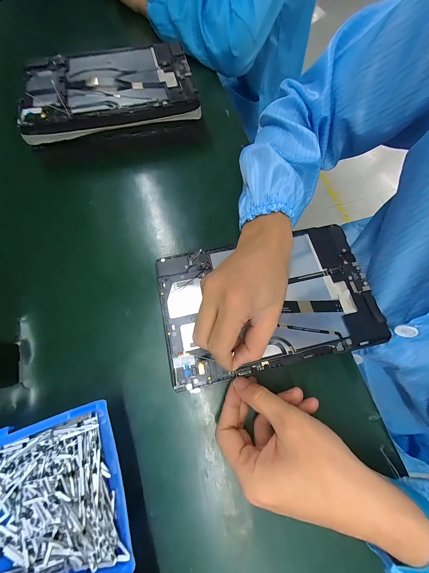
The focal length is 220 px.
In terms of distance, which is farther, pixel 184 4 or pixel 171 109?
pixel 184 4

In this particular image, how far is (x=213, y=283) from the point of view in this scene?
185 millimetres

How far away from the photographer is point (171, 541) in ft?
0.67

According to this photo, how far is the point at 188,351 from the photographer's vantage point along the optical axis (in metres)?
0.24

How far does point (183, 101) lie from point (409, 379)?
0.46 meters

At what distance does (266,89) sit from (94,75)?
1.755 feet

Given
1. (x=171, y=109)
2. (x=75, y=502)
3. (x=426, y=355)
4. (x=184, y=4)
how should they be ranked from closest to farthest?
(x=75, y=502) < (x=426, y=355) < (x=171, y=109) < (x=184, y=4)

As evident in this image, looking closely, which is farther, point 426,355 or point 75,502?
point 426,355

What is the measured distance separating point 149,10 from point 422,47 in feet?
1.60

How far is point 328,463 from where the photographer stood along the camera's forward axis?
157 millimetres

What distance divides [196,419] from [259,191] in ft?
0.82

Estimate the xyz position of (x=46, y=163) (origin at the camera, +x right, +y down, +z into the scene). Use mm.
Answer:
(-251, -185, 324)

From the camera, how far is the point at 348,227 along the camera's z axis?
0.42 meters

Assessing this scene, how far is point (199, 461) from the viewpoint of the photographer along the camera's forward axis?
0.22 metres

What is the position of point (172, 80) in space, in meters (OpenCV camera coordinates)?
(-0.061, -0.303, 0.314)

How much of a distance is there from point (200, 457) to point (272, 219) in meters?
0.25

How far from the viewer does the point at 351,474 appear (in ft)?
0.50

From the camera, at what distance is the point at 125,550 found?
0.17 m

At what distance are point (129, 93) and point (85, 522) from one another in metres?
0.48

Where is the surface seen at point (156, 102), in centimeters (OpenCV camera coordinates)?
(-8.1, -25.8, 29.9)

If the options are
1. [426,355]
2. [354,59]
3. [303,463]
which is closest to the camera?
[303,463]

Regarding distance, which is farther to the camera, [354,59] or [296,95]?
[296,95]

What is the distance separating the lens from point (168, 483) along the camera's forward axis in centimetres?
21.7
